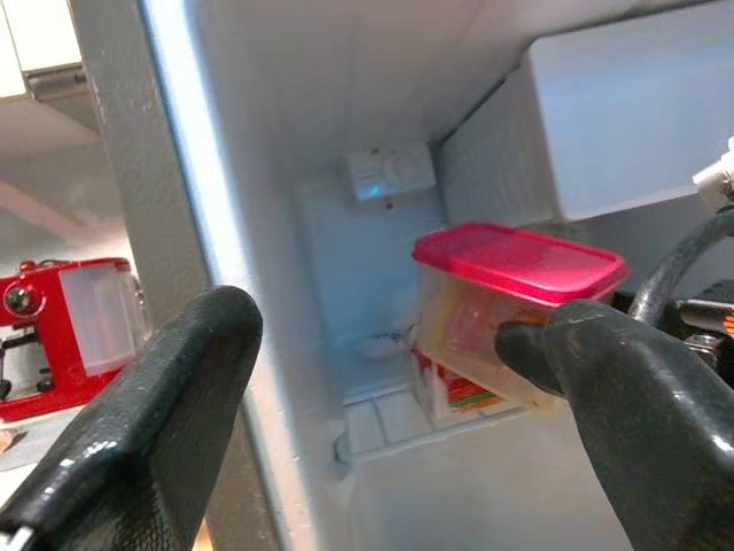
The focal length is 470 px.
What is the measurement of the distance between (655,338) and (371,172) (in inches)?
15.57

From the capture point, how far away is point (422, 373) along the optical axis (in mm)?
308

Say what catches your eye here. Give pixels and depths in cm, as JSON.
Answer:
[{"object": "red appliance", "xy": [56, 332], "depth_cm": 81.1}]

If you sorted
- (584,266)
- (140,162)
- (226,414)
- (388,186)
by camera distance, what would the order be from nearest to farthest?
(226,414) → (140,162) → (584,266) → (388,186)

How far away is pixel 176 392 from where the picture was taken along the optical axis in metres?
0.064

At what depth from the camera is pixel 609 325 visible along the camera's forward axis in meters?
0.080

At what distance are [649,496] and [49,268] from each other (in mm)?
938

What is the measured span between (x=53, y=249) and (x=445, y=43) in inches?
40.43

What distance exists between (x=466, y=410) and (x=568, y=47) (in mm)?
221

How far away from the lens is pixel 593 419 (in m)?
0.082

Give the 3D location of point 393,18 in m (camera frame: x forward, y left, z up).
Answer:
(0.201, -0.011, 0.112)

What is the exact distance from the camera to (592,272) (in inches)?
7.71

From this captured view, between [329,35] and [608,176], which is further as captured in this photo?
[608,176]

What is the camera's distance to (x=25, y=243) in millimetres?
975

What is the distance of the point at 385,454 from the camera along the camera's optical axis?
27.7 centimetres

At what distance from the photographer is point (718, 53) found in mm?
266

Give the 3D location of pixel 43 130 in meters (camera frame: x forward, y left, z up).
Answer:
(0.856, 0.604, 0.271)

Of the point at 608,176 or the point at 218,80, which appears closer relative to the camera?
the point at 218,80
